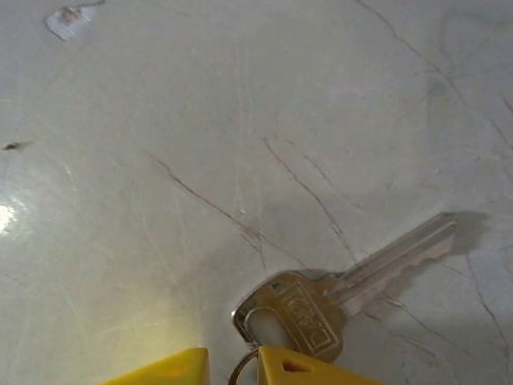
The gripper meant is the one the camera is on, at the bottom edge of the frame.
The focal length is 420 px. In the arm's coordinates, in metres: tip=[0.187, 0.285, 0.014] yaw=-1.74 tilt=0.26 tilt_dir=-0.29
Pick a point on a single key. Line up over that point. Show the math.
Single key: pixel (316, 303)
Spot straight below the gripper: (232, 361)
Gap right in the picture: about 0.019 m
Gap up in the picture: about 0.015 m
Picture right, in the arm's axes = (cos(yaw), sin(yaw)) = (cos(-1.74), sin(-1.74)) = (-0.168, -0.986)
Picture up, in the arm's axes = (-sin(yaw), cos(yaw)) = (0.986, -0.168)
Move = gap right * picture right + gap up * picture up = 0.019 * (-0.168, -0.986) + 0.015 * (0.986, -0.168) = (0.012, -0.021) m
Goal = tip + move = (0.187, 0.285) + (0.012, -0.021) = (0.199, 0.264) m
Length of the move = sqrt(0.012^2 + (-0.021)^2) = 0.024 m
Lined up before the move (within 0.02 m)? 0.024 >= 0.02, so no
